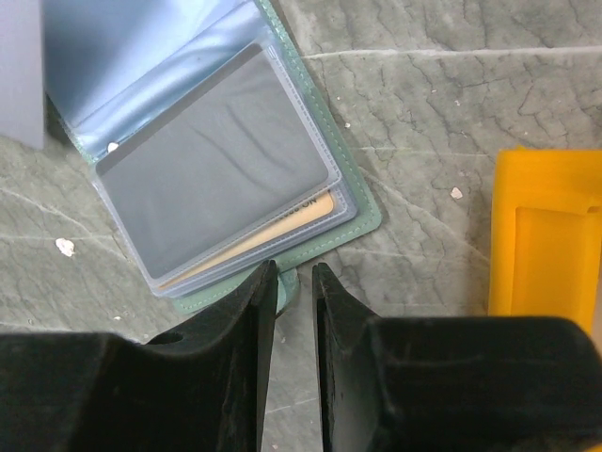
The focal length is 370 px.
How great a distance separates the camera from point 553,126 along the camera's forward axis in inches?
4.95

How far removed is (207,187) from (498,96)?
108 mm

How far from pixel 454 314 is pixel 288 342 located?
7.3 centimetres

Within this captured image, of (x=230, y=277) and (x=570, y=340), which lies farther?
(x=230, y=277)

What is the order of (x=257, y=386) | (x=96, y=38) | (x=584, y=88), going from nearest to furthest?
1. (x=257, y=386)
2. (x=584, y=88)
3. (x=96, y=38)

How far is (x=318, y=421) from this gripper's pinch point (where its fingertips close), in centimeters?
8.3

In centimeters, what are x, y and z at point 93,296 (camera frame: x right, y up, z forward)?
(-10.8, -3.7, 18.5)

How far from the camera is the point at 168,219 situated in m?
0.143

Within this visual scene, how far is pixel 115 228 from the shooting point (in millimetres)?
172

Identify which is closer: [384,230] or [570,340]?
[570,340]

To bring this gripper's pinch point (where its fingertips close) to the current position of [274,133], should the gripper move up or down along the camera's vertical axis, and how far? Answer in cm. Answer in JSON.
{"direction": "up", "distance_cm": 4.8}

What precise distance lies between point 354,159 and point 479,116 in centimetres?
4.6

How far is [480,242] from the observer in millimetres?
141

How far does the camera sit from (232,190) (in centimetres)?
13.4

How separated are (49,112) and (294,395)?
0.170 m

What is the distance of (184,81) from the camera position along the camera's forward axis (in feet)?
0.457

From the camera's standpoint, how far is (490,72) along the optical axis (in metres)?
0.126

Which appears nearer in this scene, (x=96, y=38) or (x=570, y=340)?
(x=570, y=340)

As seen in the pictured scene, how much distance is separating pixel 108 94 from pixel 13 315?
0.457ft

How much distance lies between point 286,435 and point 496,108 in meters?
0.173

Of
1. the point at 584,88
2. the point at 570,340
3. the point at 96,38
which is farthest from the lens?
the point at 96,38

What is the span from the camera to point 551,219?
0.314 ft

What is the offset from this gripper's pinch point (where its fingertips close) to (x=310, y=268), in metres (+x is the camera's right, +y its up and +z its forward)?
(0.004, -0.002, 0.007)

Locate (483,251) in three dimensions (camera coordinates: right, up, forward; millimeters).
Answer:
(67, -11, 141)

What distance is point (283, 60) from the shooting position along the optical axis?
129mm

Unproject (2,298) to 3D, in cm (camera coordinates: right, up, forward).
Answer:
(-16.6, -4.1, 19.8)

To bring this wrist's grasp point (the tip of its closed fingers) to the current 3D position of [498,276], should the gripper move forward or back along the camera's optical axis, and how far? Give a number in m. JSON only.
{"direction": "back", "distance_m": 0.037}
